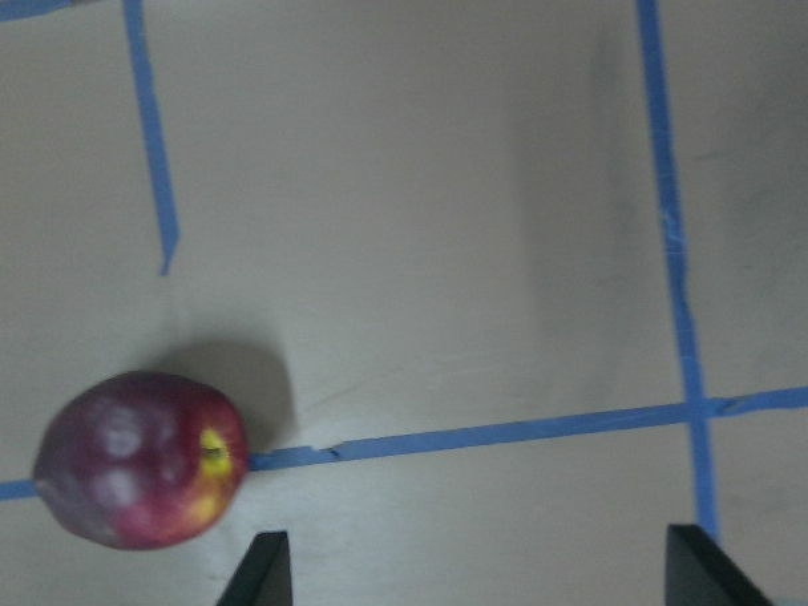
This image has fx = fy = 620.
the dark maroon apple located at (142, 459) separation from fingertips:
15 centimeters
